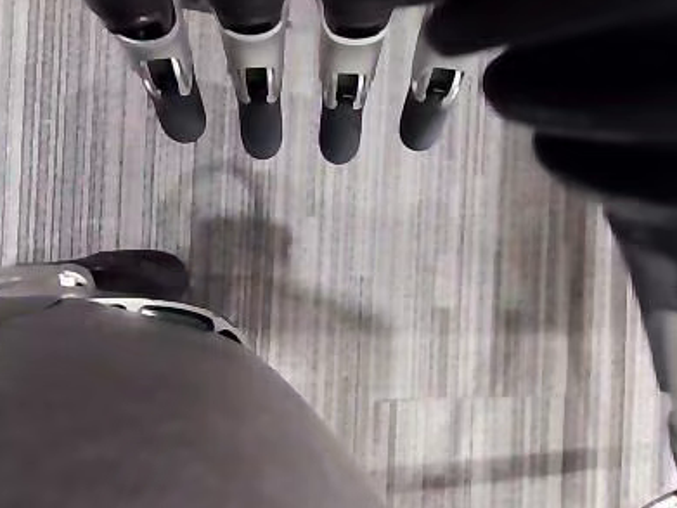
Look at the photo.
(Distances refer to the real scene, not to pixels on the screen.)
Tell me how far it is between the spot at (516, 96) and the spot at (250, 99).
10.2 cm
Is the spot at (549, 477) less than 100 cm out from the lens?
yep
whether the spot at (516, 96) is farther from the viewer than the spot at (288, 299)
nope
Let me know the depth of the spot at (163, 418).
9.2 cm
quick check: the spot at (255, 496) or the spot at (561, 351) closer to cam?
the spot at (255, 496)
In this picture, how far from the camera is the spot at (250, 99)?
16.0 cm
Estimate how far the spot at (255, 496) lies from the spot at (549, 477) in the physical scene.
79.0 cm
